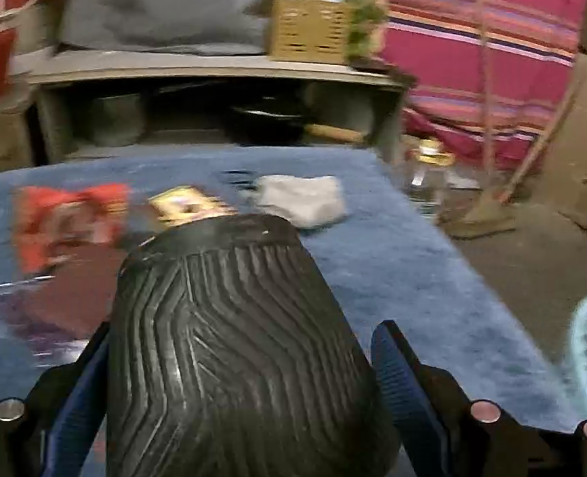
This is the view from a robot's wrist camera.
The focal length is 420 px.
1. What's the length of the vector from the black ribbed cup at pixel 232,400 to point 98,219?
approx 26 centimetres
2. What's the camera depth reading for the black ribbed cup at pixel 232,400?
It's roughly 8 centimetres from the lens.
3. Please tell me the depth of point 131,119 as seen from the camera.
83 centimetres, roughly.
